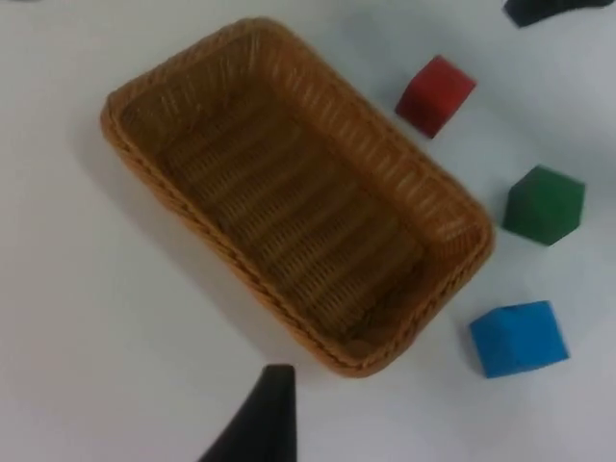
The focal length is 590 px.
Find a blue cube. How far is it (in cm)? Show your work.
Location: (516, 339)
Edge pixels: (479, 351), (556, 325)
Span in pixels = sqrt((556 - 479)**2 + (351 - 325)**2) = 81 px
Real span ~ 6.5 cm
Distance from the camera = focal length * real span / span in pixels = 590 * 6.5 / 81 = 47.3 cm
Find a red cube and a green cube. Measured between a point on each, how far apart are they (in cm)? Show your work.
Red cube: pixel (437, 91), depth ~ 55.3 cm
Green cube: pixel (546, 199), depth ~ 52.7 cm
Offset across the image ~ 13.7 cm
Depth offset = 55.3 - 52.7 = 2.6 cm
Distance = sqrt(offset across the image**2 + depth offset**2) = sqrt(13.7**2 + 2.6**2) = 13.9 cm
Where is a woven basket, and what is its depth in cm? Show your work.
Location: (351, 236)
Edge pixels: (175, 56), (432, 317)
Span in pixels = sqrt((432 - 175)**2 + (317 - 56)**2) = 366 px
Real span ~ 29.3 cm
Distance from the camera = focal length * real span / span in pixels = 590 * 29.3 / 366 = 47.2 cm
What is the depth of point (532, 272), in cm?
55.2
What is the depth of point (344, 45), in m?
0.619
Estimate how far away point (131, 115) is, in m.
0.467
